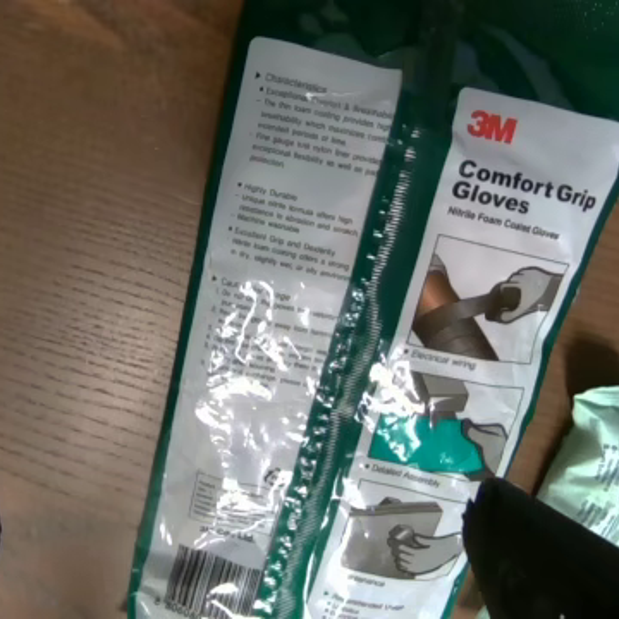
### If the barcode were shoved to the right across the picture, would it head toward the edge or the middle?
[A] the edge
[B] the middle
[B] the middle

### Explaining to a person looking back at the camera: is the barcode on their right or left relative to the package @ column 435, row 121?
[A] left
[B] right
[B] right

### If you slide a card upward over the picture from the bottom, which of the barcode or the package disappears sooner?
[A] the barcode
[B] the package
[A] the barcode

